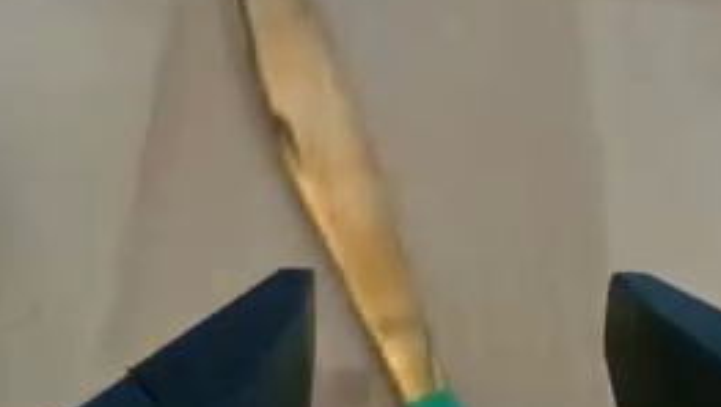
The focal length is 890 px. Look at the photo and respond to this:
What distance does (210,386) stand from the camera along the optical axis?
7.5 cm

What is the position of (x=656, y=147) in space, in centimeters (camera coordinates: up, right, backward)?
(1.2, 6.4, -19.4)

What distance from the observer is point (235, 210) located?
177mm

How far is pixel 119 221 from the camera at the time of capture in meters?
0.174

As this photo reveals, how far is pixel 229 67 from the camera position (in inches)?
7.64

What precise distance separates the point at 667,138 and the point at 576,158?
2.2cm

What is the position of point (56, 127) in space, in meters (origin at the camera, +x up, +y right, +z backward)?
(0.016, -0.063, -0.183)

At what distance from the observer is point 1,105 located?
18.4 centimetres

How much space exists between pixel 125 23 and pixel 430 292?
0.091 metres

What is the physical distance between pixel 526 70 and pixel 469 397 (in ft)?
0.256

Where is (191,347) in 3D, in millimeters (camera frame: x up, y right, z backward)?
(-13, -16, -84)

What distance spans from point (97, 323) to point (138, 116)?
0.150ft

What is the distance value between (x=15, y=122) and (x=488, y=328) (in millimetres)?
104

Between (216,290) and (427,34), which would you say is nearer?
(216,290)

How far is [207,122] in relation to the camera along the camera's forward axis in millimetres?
187

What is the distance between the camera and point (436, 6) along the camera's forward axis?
208 mm

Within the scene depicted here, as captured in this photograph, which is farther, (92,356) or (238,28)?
(238,28)

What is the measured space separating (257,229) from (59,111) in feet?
0.164

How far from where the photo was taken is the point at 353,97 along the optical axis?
0.193 meters

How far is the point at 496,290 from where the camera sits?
17.4 centimetres
